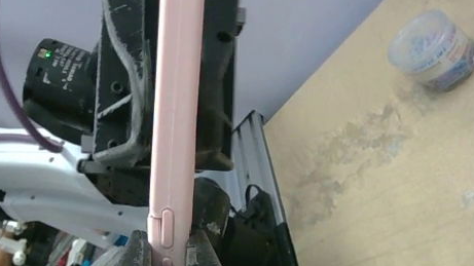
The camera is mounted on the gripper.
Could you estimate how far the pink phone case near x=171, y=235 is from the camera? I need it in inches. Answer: Roughly 4.5 in.
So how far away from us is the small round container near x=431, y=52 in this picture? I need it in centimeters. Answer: Depth: 39.5 cm.
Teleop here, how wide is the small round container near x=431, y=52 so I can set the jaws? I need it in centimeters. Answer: I'd say 7.3 cm.
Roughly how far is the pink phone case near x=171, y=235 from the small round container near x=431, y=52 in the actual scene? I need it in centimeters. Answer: That's roughly 38.8 cm.
